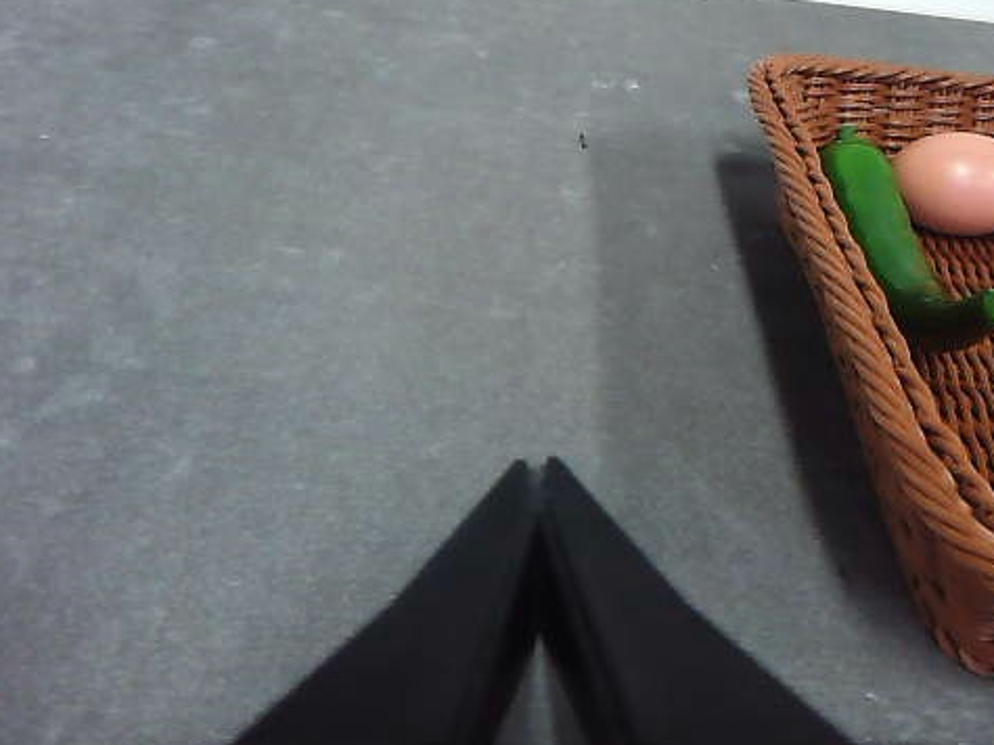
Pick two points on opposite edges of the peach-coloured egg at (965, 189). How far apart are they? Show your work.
True span: about 4.3 cm
Edges: (965, 132), (965, 235)
Span in the image = 235 - 132 = 103 px
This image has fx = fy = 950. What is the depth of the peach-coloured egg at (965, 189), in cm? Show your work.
Distance = focal length * true span / span in the image = 950 * 4.3 / 103 = 39.7 cm
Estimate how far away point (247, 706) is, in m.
0.215
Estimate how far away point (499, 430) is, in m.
0.298
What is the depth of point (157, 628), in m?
0.228
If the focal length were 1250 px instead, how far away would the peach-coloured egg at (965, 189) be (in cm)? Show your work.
Distance = focal length * true span / span in the image = 1250 * 4.3 / 103 = 52.2 cm
